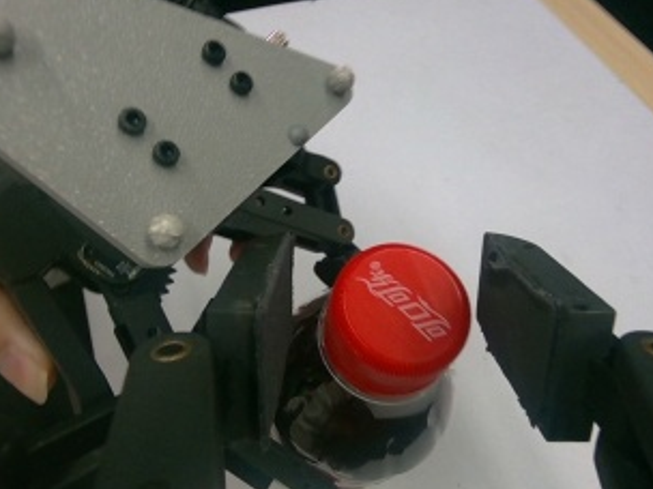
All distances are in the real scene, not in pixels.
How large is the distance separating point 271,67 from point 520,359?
0.256 feet

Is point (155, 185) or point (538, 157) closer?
point (155, 185)

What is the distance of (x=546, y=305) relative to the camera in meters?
0.088

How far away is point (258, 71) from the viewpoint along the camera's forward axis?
7.7 cm

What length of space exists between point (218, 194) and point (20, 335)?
0.066 metres

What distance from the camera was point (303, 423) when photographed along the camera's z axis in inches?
5.14

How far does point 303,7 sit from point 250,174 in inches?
17.55

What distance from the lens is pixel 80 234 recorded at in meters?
0.098

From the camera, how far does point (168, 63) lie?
70 mm

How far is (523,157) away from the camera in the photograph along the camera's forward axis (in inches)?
14.81

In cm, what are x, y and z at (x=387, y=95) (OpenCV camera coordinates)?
(5.3, -13.0, 40.4)

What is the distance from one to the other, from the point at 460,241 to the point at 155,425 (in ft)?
0.962

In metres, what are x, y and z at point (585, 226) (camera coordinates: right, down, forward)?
(0.196, -0.014, 0.344)

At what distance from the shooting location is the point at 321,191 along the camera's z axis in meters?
0.171

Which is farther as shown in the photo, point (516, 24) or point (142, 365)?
point (516, 24)

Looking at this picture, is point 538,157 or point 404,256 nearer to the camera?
point 404,256

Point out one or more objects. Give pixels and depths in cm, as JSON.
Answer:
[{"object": "red screw cap", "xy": [396, 318], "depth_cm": 8.4}]

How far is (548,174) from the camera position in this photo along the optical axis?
369 mm
